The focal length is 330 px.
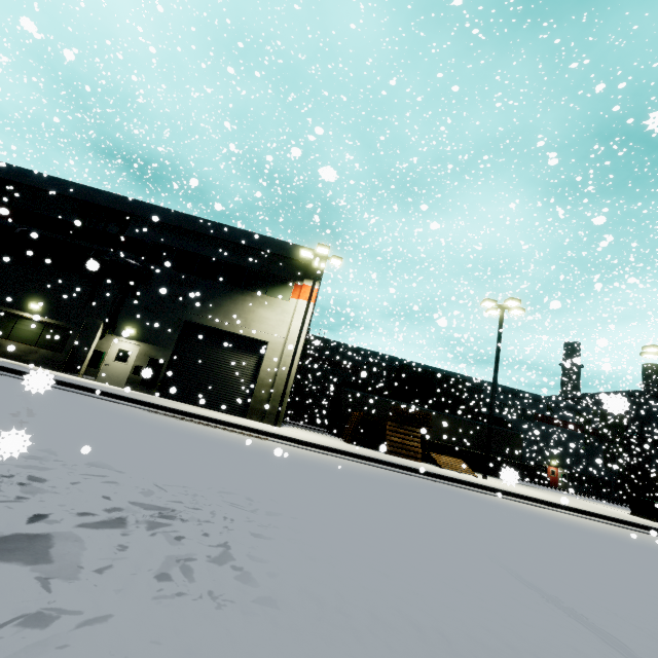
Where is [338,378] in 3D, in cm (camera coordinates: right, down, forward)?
(123, 628, 4141)

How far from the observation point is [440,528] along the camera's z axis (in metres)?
4.86

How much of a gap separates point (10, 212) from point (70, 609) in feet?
86.7

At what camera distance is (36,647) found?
127 cm

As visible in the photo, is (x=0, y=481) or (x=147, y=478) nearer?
(x=0, y=481)

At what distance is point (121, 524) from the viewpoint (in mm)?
2467

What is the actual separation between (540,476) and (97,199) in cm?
5051

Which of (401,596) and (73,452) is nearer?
(401,596)

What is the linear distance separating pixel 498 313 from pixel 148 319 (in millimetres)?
20932

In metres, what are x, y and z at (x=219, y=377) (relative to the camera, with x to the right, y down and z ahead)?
(-6.26, 2.79, 18.81)

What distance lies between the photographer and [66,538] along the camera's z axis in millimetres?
2076

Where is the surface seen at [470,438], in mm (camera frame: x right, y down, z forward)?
(11179, 8658, 26016)

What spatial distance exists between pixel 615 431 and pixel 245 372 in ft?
168

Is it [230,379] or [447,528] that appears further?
[230,379]

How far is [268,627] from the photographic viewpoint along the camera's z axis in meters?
1.72

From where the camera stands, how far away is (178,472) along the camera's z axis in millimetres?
4320

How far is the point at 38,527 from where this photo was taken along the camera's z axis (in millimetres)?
2121

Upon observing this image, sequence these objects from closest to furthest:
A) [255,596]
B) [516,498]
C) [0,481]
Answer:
[255,596] → [0,481] → [516,498]

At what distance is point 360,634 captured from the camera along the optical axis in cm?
185

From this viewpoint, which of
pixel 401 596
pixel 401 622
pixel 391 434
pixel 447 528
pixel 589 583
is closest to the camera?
pixel 401 622

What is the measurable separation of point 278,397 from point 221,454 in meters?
12.1

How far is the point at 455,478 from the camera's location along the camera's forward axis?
491 inches

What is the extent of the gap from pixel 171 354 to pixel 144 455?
1510 centimetres
